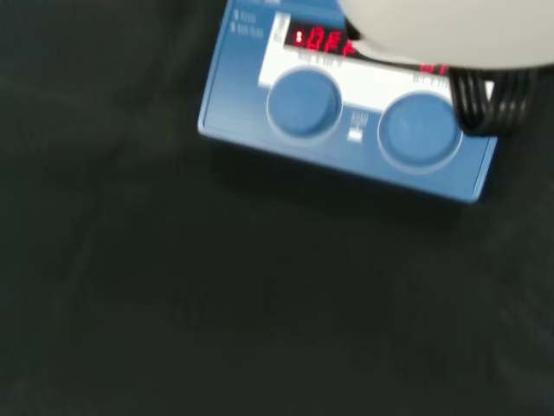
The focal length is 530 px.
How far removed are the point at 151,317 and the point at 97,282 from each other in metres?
0.039

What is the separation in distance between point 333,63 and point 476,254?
12.8cm

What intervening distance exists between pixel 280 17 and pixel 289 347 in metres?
0.181

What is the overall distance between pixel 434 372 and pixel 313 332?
64 mm

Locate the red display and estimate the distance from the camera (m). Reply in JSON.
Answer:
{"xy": [324, 39], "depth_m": 0.290}

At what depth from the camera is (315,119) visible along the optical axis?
0.286 m

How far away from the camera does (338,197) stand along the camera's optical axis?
0.996 feet

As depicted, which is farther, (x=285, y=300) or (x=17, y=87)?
(x=17, y=87)

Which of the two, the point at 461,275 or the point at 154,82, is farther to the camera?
the point at 154,82

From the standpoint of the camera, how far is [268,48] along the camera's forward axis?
0.298 metres

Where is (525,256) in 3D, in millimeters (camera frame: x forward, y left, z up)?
(281, -129, -25)

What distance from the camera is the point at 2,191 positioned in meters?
0.329

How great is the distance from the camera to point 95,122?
0.338 m

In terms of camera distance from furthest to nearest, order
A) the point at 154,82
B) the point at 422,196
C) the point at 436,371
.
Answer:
the point at 154,82, the point at 422,196, the point at 436,371

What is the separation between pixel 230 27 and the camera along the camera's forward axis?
30.4cm

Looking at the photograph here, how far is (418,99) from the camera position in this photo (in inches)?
10.77

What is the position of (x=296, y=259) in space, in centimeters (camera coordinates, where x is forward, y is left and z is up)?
(29.5, -0.9, -2.8)

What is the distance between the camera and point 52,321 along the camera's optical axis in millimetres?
298
